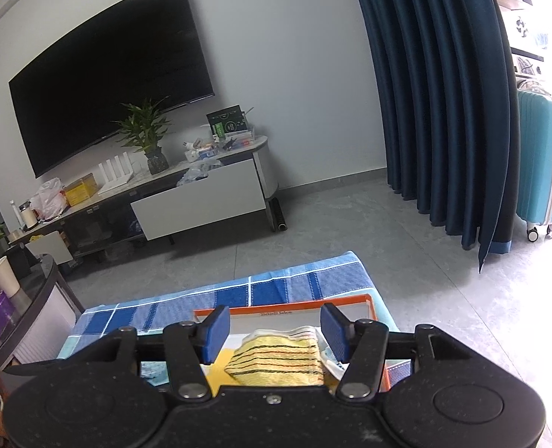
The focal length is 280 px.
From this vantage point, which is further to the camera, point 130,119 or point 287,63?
point 287,63

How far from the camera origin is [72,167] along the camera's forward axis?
55.15 inches

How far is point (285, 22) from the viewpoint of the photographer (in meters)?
1.193

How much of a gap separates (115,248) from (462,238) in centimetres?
175.0

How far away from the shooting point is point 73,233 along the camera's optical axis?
4.260ft

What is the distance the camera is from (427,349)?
0.070 meters

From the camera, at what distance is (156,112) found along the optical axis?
47.41 inches

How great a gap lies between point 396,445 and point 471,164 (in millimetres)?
989

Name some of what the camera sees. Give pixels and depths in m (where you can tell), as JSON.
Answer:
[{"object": "TV stand", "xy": [197, 198], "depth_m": 1.142}, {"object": "turquoise suitcase", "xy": [541, 161]}, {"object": "striped towel", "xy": [280, 362], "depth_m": 0.191}, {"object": "round side table", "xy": [30, 303]}]

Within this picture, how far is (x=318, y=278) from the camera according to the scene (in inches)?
16.40

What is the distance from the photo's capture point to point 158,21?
1.078 m

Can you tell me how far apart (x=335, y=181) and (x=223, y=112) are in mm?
753

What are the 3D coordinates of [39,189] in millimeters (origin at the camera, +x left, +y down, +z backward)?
(1390, -236, -1200)

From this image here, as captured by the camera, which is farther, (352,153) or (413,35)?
(352,153)

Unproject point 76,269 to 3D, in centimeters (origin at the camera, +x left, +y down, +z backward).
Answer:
(135.1, 28.6, -152.4)

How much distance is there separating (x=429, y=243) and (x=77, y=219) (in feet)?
5.702

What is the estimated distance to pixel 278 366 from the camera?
0.619 ft

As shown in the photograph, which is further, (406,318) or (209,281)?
(209,281)
